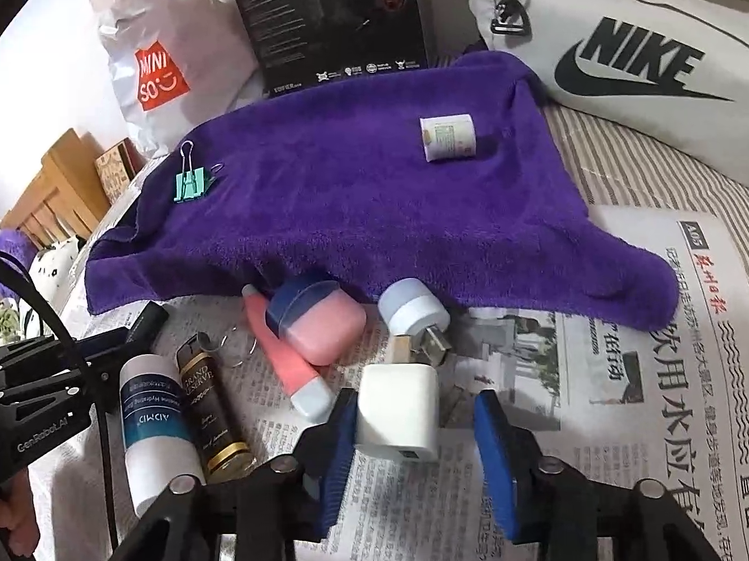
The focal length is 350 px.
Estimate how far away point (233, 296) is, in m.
0.179
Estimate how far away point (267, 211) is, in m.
0.211
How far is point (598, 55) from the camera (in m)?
0.182
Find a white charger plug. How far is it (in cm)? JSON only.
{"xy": [399, 391], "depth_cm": 10.9}
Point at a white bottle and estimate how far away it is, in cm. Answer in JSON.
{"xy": [161, 452], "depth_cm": 10.0}
